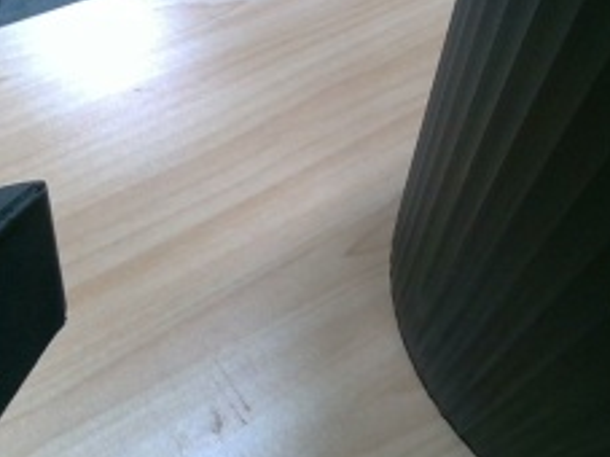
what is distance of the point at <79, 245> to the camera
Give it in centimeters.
Roughly 23.6 cm.

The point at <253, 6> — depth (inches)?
Roughly 12.9 in.

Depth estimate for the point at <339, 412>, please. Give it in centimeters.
Roughly 20.8 cm.

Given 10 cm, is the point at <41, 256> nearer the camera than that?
Yes.

